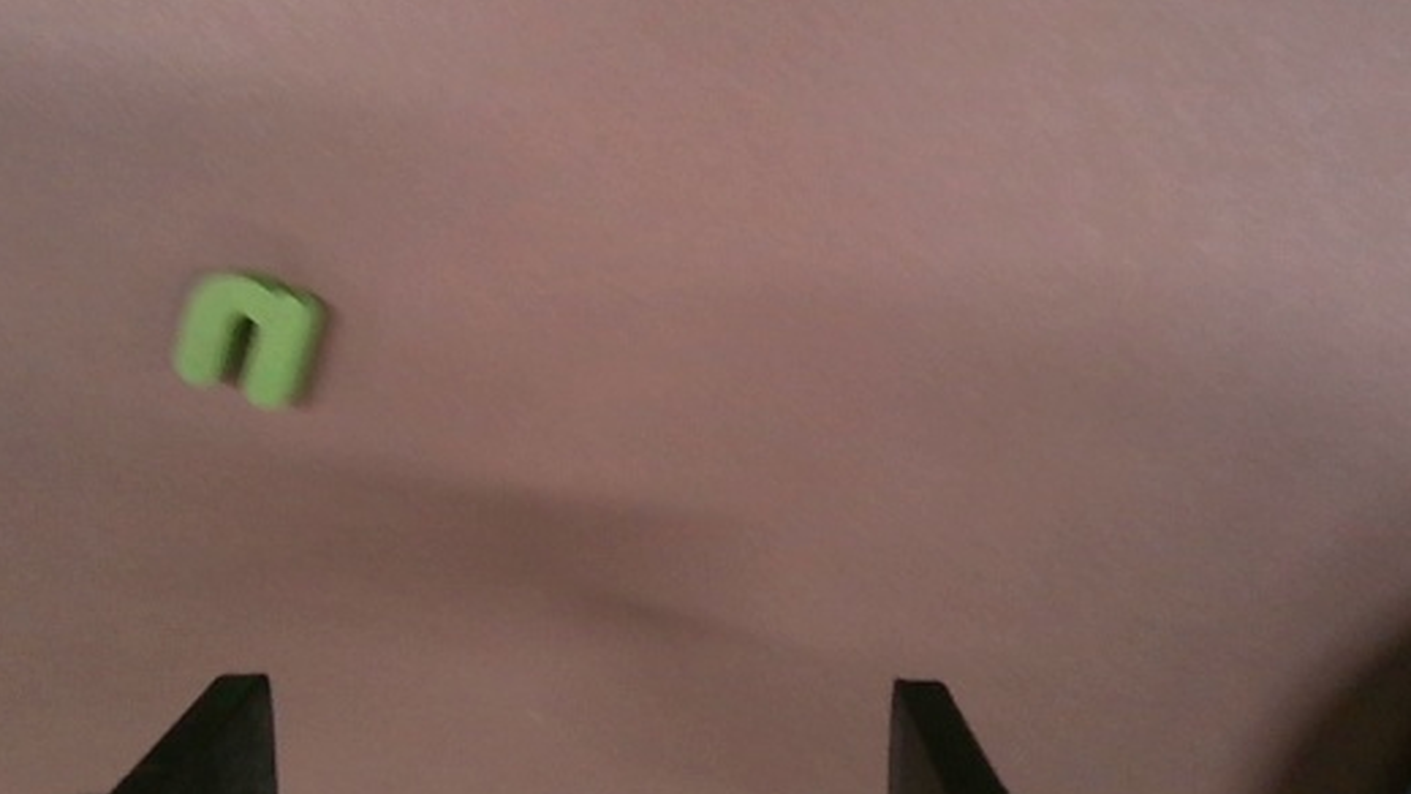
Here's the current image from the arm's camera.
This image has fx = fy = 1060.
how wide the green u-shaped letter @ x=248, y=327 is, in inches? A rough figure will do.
1 in
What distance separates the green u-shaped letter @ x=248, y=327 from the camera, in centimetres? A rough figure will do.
21 cm
